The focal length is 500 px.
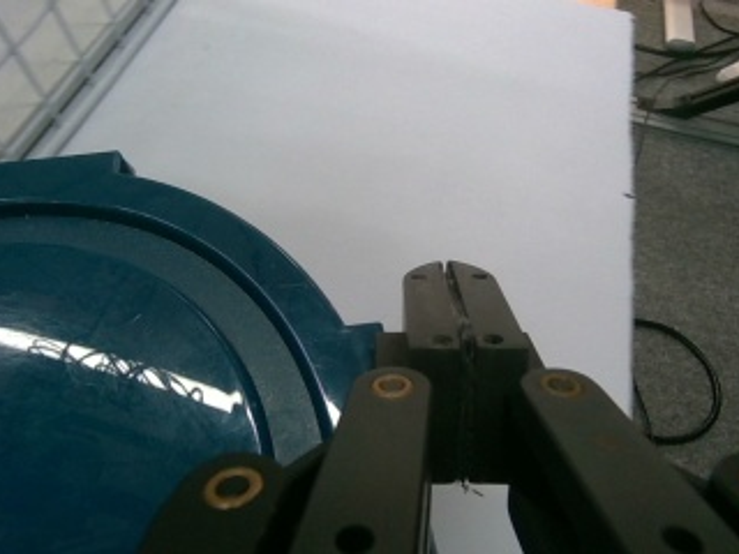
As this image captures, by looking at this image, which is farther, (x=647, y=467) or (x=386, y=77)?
(x=386, y=77)

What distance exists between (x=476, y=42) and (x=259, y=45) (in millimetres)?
107

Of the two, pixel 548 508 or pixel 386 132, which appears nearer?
pixel 548 508

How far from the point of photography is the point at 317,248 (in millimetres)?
189

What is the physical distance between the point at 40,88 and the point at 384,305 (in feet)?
0.530

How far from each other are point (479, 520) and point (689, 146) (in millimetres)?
1219

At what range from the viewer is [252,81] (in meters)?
0.229

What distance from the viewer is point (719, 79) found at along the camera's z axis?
1.153 meters

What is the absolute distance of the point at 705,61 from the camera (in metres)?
1.211

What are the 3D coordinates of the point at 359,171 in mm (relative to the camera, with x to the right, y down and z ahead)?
(-4, -43, 207)

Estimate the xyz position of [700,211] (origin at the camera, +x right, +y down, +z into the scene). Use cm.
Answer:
(69.2, -13.7, 99.9)

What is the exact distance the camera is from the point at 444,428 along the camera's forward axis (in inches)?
3.15

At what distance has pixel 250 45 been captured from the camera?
0.789 feet

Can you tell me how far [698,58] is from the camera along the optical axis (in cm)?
121.4

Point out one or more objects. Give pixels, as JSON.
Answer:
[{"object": "round teal lid", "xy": [86, 382]}]

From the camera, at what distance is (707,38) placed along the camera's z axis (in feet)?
4.119

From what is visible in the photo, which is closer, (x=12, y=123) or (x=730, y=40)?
(x=12, y=123)

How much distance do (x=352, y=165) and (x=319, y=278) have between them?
5.4cm
